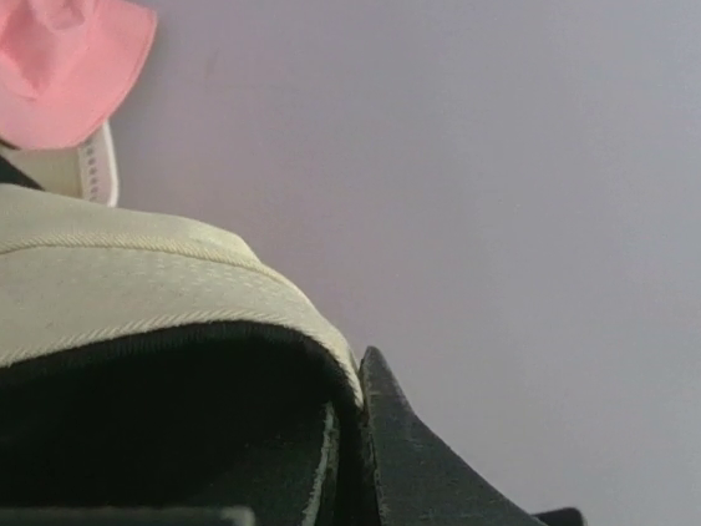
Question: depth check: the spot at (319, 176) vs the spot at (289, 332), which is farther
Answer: spot at (319, 176)

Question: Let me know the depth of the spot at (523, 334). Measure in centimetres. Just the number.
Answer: 82.6

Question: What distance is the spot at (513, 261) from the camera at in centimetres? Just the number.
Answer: 82.8

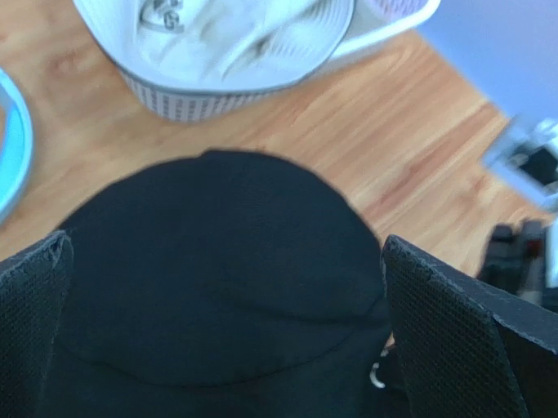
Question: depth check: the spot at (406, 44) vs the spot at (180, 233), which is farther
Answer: spot at (406, 44)

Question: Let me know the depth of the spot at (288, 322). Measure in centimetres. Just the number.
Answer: 21.0

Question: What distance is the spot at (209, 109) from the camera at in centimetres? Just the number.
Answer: 48.5

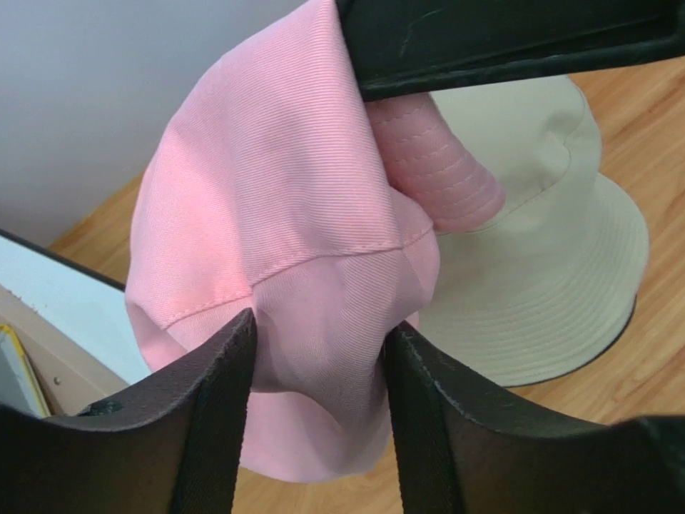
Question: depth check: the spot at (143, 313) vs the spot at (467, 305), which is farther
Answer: spot at (467, 305)

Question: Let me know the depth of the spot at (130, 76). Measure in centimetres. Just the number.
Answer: 59.5

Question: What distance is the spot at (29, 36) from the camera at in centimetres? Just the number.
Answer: 49.8

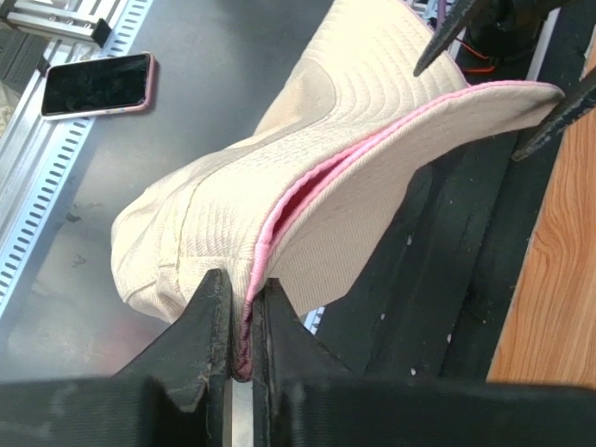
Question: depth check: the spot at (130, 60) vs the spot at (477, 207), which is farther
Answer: spot at (130, 60)

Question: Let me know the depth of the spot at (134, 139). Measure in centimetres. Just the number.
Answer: 65.6

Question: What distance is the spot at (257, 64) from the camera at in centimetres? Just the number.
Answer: 64.8

